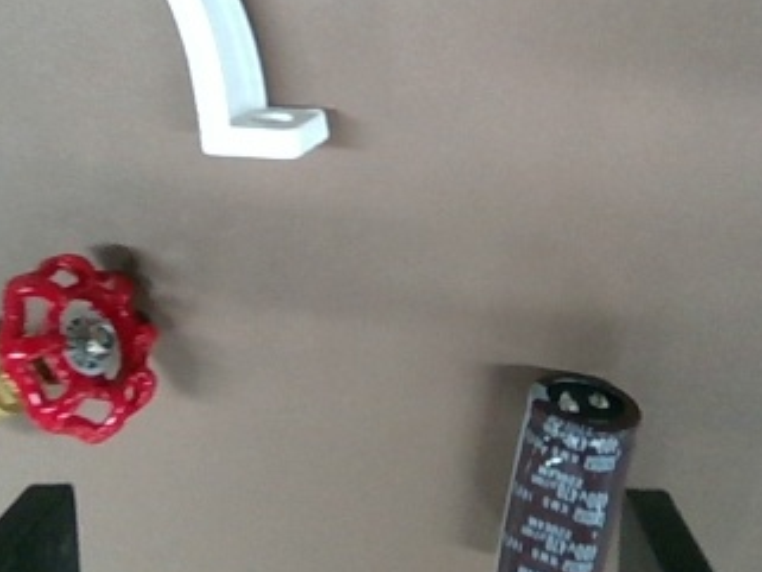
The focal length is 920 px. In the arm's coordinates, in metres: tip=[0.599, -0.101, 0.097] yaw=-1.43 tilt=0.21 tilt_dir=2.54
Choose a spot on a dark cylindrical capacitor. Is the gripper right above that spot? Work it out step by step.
Dark cylindrical capacitor: pixel (568, 497)
Going straight down, the gripper lands at: (422, 320)
Gap right in the picture ~ 0.041 m
Gap up in the picture ~ -0.036 m
Picture right, in the arm's axes = (cos(yaw), sin(yaw)) = (cos(-1.43), sin(-1.43)) = (0.140, -0.990)
Picture up, in the arm's axes = (-sin(yaw), cos(yaw)) = (0.990, 0.140)
Move = gap right * picture right + gap up * picture up = 0.041 * (0.140, -0.990) + (-0.036) * (0.990, 0.140) = (-0.030, -0.046) m
New position = tip + move = (0.599, -0.101) + (-0.030, -0.046) = (0.569, -0.147) m
Length of the move = sqrt((-0.030)**2 + (-0.046)**2) = 0.055 m
Lined up (within 0.02 m)? 0.055 >= 0.02, so no
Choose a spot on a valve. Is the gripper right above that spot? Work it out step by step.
Valve: pixel (43, 364)
Going straight down, the gripper lands at: (422, 320)
Gap right in the picture ~ -0.094 m
Gap up in the picture ~ 0.001 m
Picture right, in the arm's axes = (cos(yaw), sin(yaw)) = (cos(-1.43), sin(-1.43)) = (0.140, -0.990)
Picture up, in the arm's axes = (-sin(yaw), cos(yaw)) = (0.990, 0.140)
Move = gap right * picture right + gap up * picture up = -0.094 * (0.140, -0.990) + 0.001 * (0.990, 0.140) = (-0.012, 0.093) m
New position = tip + move = (0.599, -0.101) + (-0.012, 0.093) = (0.587, -0.008) m
Length of the move = sqrt((-0.012)**2 + 0.093**2) = 0.094 m
Lined up (within 0.02 m)? 0.094 >= 0.02, so no
